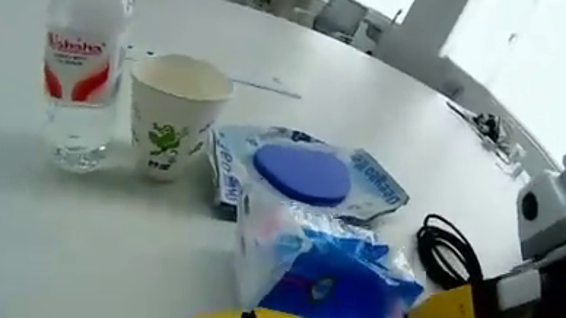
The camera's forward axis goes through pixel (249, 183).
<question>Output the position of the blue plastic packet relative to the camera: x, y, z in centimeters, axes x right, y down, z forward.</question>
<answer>(4.6, 6.6, 15.6)</answer>
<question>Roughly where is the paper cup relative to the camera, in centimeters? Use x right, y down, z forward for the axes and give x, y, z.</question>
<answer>(-4.7, -3.9, 18.8)</answer>
